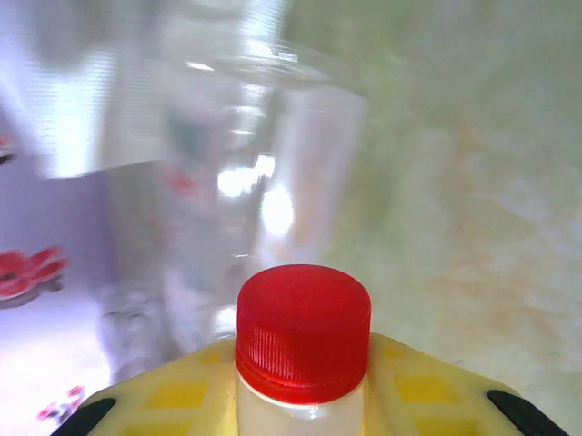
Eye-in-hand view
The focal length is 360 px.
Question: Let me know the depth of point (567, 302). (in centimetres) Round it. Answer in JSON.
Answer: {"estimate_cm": 10}

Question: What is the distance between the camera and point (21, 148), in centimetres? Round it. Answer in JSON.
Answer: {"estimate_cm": 36}

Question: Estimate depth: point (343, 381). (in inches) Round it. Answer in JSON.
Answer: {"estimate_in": 3}

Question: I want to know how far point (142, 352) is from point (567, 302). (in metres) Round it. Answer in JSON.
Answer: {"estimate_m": 0.38}

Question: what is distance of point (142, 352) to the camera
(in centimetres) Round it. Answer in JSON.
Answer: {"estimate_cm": 38}

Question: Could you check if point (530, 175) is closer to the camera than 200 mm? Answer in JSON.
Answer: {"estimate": true}

